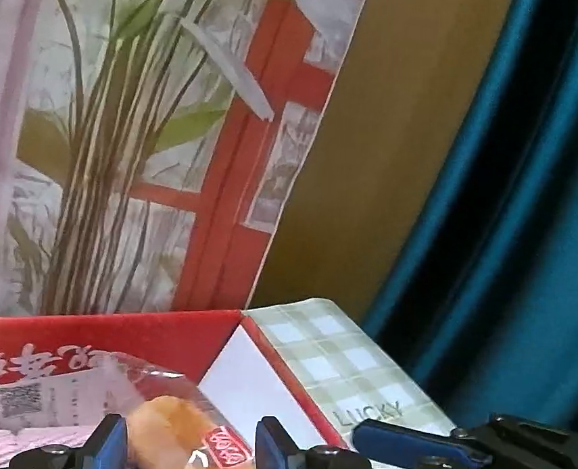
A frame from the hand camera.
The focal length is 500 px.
Query: What's the spatial distance between the spot at (x=116, y=299) and the spot at (x=40, y=173)?
[A] 0.267 m
[B] 0.168 m
Result: B
Query: What's the spatial distance between the spot at (x=105, y=132) and the spot at (x=21, y=34)?
[A] 0.027 m
[B] 0.241 m
[C] 0.056 m
[D] 0.116 m
Result: D
Query: What's the spatial distance between the spot at (x=163, y=271) and the spot at (x=240, y=160)?
[A] 0.246 m
[B] 0.081 m
[C] 0.046 m
[D] 0.141 m
Result: D
Query: So how far away from us is the spot at (x=21, y=34) in this picture?
[A] 0.186 m
[B] 0.332 m
Result: B
Query: Is it the case that the spot at (x=163, y=271) is closer to the camera than the spot at (x=105, y=132)?
[A] No
[B] Yes
Result: A
Query: Is distance camera to the spot at (x=359, y=313) smaller than 0.4 m?
[A] No
[B] Yes
Result: A
Query: How much distance separates the camera from the spot at (x=116, y=299)?
[A] 0.507 m
[B] 0.897 m
Result: A
Query: Can you tell how far the spot at (x=40, y=173) is from the camera?
[A] 0.083 m
[B] 0.182 m
[C] 0.399 m
Result: C
